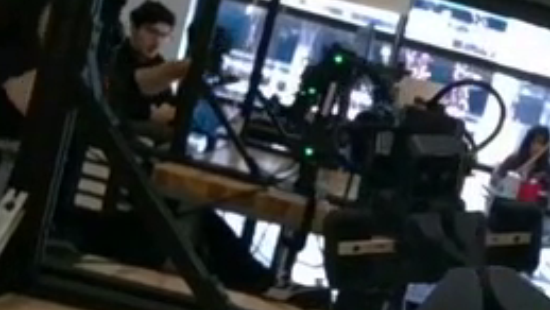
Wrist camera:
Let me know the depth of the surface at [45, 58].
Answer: 76.5 cm
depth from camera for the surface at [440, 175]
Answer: 57.2 cm
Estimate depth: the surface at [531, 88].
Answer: 410.4 cm
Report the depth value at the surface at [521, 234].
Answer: 57.4 cm
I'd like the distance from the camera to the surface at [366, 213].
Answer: 55.5 cm
